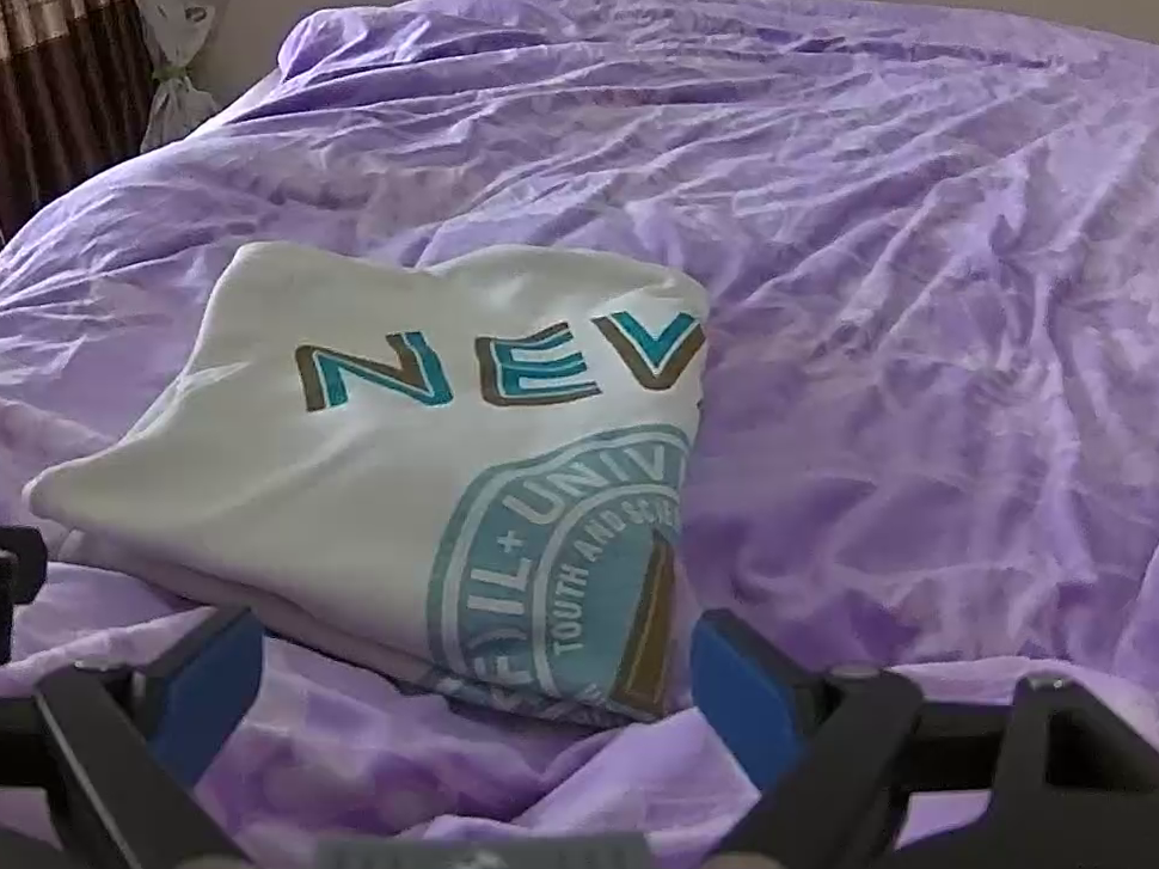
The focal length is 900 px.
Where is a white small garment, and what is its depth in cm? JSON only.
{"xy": [433, 471], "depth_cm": 33.3}
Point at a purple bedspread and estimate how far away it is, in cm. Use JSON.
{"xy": [1077, 357], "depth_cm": 46.3}
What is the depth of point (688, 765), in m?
0.258
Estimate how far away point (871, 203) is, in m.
0.631
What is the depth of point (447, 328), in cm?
46.1
